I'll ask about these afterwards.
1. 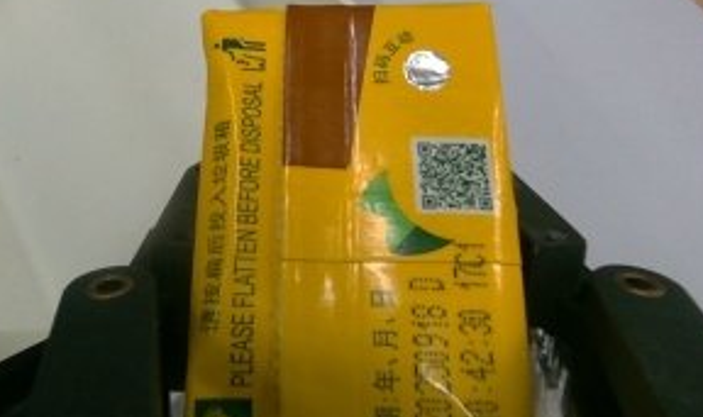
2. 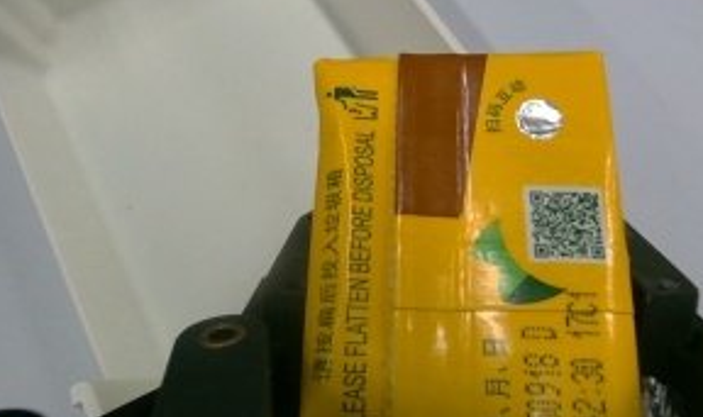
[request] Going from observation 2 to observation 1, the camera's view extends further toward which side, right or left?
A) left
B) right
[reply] B
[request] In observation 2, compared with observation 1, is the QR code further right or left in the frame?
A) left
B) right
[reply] B
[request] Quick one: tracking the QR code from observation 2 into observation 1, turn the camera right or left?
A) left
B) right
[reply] A
